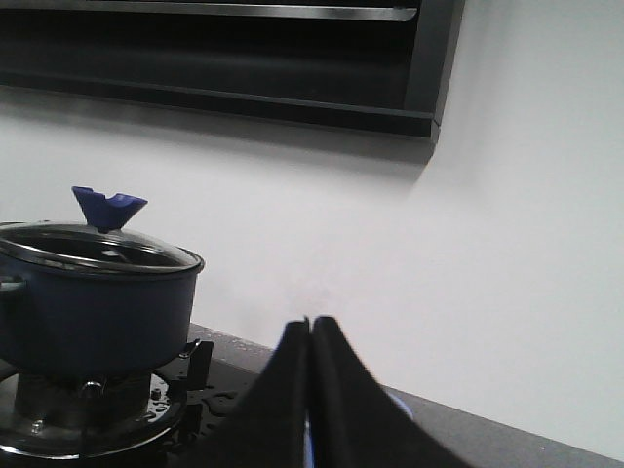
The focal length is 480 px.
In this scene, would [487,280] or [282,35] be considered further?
[282,35]

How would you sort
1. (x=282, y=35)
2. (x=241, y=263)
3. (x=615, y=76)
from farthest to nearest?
(x=241, y=263) → (x=282, y=35) → (x=615, y=76)

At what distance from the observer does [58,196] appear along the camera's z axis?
794 millimetres

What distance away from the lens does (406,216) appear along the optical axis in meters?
0.588

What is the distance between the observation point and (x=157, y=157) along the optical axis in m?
0.722

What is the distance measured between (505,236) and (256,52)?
0.382 meters

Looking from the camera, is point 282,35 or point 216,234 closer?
point 282,35

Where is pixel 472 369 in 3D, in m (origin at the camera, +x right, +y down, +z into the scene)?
(0.192, 0.172, 0.567)

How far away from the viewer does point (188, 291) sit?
1.381 ft

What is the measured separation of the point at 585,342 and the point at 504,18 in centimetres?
36.7

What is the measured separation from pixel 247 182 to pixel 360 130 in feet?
0.644

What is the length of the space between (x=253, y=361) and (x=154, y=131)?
37.0 centimetres

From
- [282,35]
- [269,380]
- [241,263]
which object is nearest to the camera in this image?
[269,380]

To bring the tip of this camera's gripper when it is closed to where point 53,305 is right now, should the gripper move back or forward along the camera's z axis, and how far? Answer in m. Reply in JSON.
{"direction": "forward", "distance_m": 0.233}

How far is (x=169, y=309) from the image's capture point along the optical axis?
15.57 inches

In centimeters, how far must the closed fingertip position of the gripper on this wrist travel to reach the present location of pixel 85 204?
35.0

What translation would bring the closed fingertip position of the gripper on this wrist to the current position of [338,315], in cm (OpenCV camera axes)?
(3.6, 8.9, 50.9)

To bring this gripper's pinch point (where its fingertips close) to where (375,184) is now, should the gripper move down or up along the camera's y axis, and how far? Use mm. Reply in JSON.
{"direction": "up", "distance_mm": 79}

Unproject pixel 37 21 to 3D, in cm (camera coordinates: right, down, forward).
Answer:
(-42.9, -31.8, 76.6)

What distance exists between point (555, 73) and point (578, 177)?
0.115 metres

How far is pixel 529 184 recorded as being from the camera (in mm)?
538

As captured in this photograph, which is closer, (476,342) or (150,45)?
(476,342)

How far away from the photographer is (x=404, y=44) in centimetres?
54.7

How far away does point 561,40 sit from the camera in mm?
520

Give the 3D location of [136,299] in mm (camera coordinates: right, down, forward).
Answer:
(-132, 59, 368)

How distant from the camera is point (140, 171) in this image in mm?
734

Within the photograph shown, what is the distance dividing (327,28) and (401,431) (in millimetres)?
568
